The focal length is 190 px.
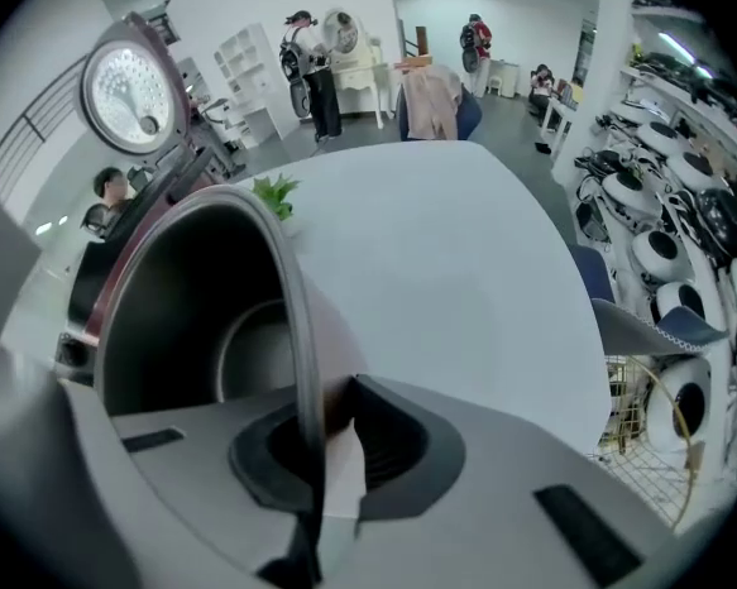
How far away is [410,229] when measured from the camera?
276 millimetres

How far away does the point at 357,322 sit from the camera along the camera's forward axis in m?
0.232

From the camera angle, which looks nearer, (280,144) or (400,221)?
(400,221)

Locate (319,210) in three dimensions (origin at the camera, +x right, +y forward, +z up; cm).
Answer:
(-9.0, 32.4, 15.4)

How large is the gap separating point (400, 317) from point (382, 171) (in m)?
0.304

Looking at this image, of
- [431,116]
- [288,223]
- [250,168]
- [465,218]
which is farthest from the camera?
[250,168]

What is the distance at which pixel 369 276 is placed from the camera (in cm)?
25.4

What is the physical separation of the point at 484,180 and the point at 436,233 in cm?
18.0

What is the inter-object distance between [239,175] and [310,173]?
2.856 metres

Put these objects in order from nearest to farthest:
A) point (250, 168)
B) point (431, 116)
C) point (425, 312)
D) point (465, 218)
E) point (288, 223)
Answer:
point (425, 312) → point (465, 218) → point (288, 223) → point (431, 116) → point (250, 168)

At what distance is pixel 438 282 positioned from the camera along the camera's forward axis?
0.236m

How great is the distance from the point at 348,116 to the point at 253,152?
5.594 ft

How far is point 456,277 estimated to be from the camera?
0.235 meters

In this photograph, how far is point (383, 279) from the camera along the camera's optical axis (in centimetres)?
24.9

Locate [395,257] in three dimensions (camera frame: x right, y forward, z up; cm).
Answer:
(3.7, 26.0, 5.2)

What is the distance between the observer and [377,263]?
260 mm

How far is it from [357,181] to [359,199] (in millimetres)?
59

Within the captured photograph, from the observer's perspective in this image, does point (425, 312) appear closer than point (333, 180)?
Yes

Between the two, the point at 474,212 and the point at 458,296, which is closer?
the point at 458,296

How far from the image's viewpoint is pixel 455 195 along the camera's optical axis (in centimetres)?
29.2

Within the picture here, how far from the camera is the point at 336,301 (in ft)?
0.812

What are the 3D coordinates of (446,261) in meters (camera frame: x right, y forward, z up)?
(0.106, 0.246, 0.045)

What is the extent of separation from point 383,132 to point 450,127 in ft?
5.638
